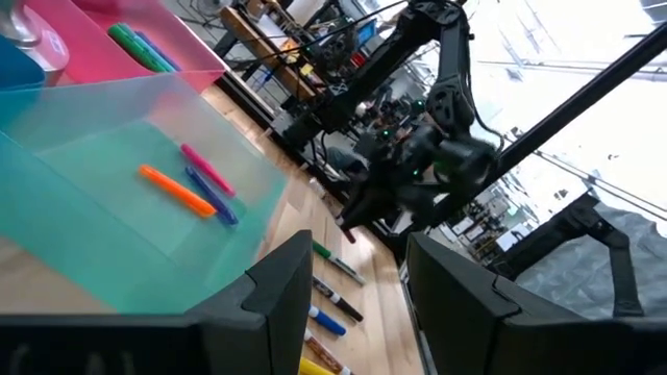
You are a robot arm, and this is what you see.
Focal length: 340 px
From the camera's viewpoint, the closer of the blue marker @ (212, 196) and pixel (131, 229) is pixel (131, 229).
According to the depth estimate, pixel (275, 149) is 70 centimeters from the camera.
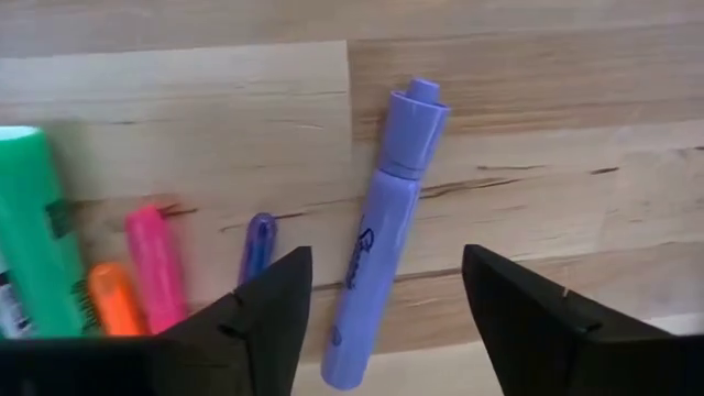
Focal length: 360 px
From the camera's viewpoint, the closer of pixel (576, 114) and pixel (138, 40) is pixel (138, 40).
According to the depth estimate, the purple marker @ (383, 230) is 13 centimeters from the camera.
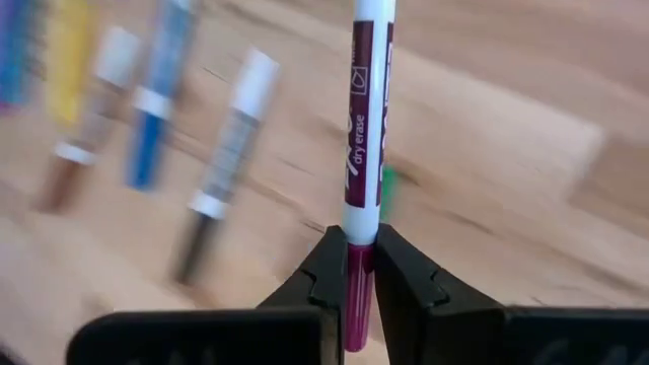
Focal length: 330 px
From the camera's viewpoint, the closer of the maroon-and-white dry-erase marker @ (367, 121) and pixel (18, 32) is the maroon-and-white dry-erase marker @ (367, 121).
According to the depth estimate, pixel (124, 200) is 21 centimeters from the camera.
